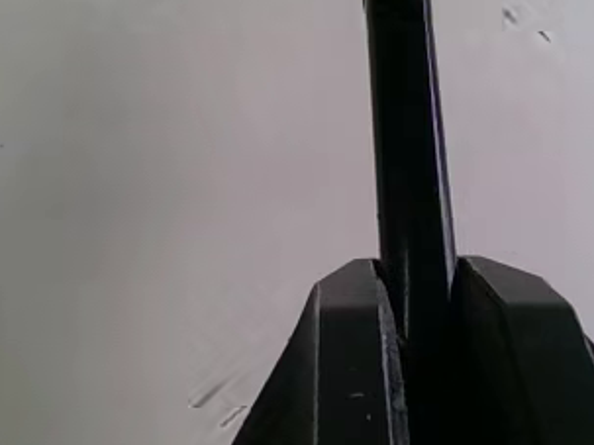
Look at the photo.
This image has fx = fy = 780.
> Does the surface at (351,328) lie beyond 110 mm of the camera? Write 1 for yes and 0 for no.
0
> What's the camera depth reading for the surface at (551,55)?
~196 mm
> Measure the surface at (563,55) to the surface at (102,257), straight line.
~127 mm
